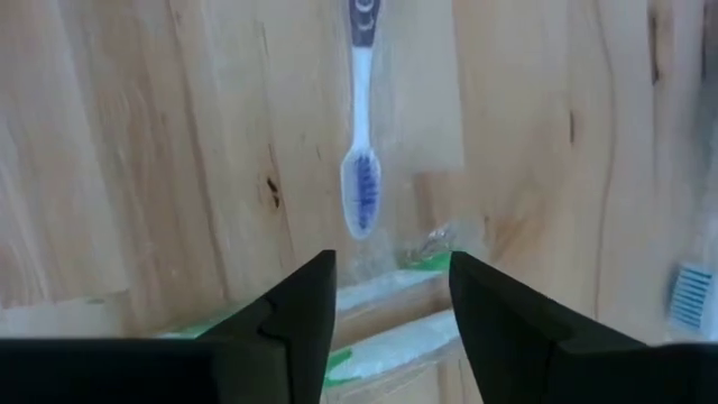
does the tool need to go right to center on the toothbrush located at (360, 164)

No.

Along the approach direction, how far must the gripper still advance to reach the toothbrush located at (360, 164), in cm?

3.6 cm.

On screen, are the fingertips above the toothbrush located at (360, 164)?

No.

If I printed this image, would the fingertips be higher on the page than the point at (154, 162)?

No.

